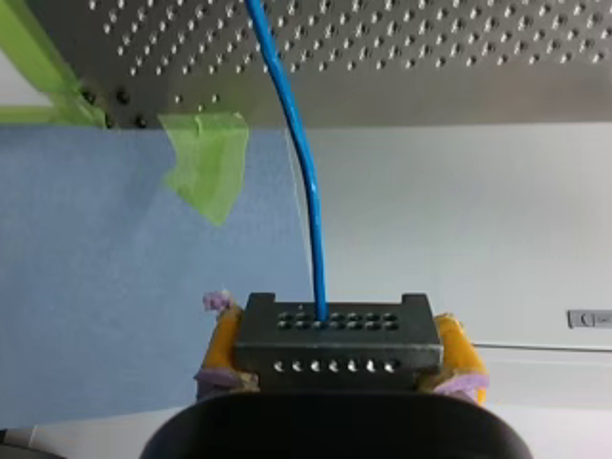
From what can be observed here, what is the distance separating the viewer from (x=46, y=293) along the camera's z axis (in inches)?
29.10

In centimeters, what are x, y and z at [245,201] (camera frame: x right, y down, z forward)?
(-7.0, -3.2, 67.1)

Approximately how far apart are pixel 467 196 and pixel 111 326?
49.9 cm

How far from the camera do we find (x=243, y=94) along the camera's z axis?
0.440 meters

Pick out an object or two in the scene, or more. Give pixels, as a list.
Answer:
- blue cable [306, 180]
- black connector [335, 335]

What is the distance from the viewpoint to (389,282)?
2.860 feet

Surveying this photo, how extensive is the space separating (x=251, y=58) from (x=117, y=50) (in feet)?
0.310

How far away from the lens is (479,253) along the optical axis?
0.859 m

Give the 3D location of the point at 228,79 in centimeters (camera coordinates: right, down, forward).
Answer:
(-5.6, -10.9, 42.6)

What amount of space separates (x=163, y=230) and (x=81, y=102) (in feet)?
0.808

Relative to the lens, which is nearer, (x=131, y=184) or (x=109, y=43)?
(x=109, y=43)

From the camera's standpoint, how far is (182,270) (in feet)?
2.393

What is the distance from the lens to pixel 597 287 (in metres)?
0.807

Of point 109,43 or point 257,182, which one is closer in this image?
point 109,43

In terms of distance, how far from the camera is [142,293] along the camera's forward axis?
747mm

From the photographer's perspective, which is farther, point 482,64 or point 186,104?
point 186,104

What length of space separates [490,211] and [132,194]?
18.03 inches

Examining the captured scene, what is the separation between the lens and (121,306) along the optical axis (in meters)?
0.757
